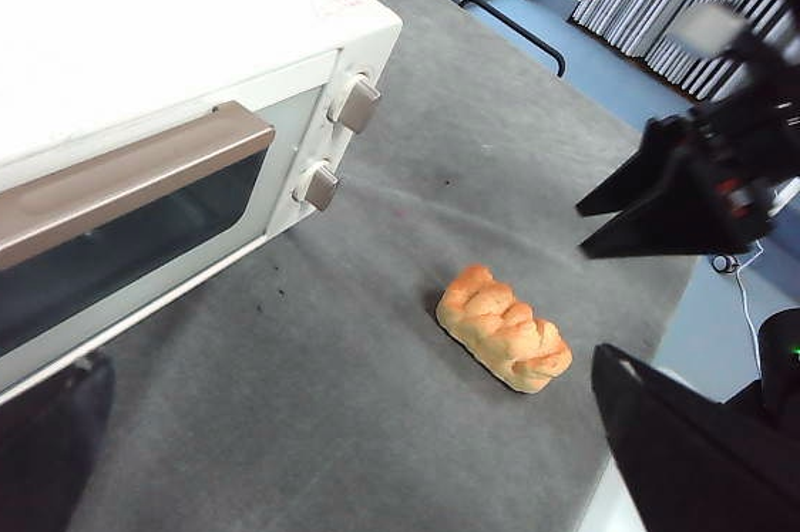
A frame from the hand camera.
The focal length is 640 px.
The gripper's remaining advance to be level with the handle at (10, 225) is 9.3 centimetres.
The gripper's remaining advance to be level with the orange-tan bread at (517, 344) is 31.1 centimetres.
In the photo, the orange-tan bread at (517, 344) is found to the right of the gripper.
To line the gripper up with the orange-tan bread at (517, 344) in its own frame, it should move 11.9 centimetres to the right and 19.1 centimetres down.
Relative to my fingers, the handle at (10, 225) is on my left.
